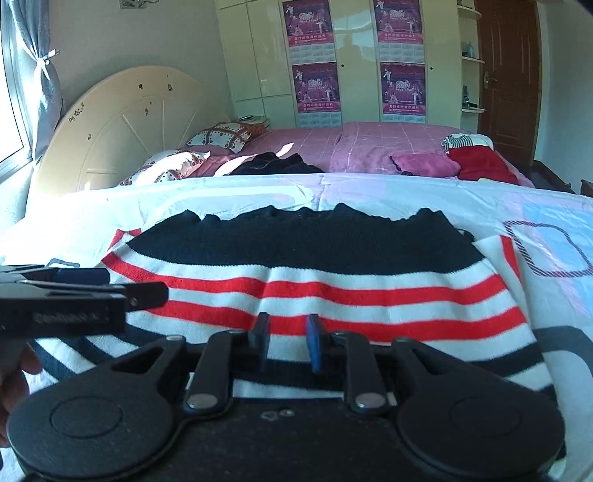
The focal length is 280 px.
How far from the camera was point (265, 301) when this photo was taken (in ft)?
0.680

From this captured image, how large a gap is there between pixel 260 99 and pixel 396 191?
238.4cm

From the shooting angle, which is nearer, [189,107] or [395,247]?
[395,247]

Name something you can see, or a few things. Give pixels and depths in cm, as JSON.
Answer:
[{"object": "pink garment", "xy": [428, 165], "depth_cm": 101.6}, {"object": "posters", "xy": [404, 54], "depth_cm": 189.2}, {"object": "pink bedspread", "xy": [371, 145], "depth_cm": 130.0}]

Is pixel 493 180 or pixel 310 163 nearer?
pixel 493 180

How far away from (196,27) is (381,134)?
5.550ft

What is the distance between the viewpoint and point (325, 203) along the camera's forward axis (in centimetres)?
37.5

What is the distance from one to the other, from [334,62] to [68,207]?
2269 millimetres

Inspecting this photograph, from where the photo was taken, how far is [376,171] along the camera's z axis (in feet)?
3.485

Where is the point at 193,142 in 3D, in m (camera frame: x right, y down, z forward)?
(-0.676, -0.661, 1.734)

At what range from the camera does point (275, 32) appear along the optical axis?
1.977 metres

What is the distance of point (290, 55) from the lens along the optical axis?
6.867 feet

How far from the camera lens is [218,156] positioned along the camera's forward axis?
148.4 cm

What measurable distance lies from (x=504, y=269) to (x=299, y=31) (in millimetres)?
2497

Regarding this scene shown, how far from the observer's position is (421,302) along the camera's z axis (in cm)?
19.6

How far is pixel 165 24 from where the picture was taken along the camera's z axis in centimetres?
138.8

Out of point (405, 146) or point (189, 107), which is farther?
point (189, 107)

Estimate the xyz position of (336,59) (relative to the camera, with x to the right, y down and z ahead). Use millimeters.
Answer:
(345, -1530, 2048)
